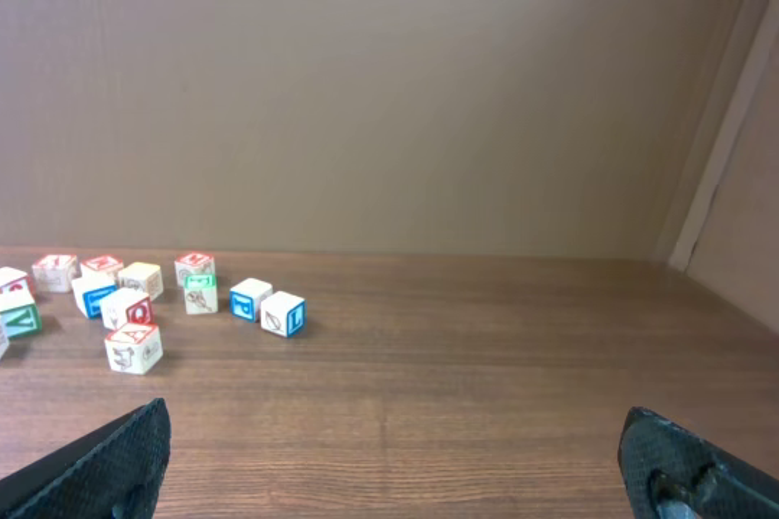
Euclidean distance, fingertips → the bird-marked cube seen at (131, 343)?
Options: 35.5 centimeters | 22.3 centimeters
35.5 centimeters
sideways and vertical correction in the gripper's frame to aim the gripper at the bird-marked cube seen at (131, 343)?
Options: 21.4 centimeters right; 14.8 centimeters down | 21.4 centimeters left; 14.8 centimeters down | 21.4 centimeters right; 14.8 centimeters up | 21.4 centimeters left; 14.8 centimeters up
21.4 centimeters left; 14.8 centimeters down
